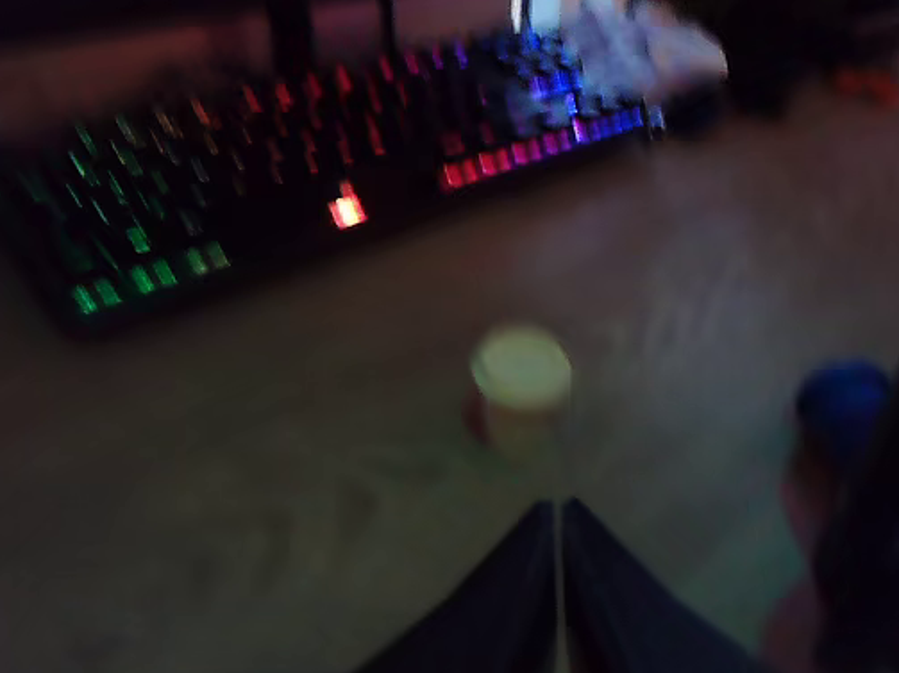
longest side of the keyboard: 13.6 inches
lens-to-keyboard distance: 14.8 inches
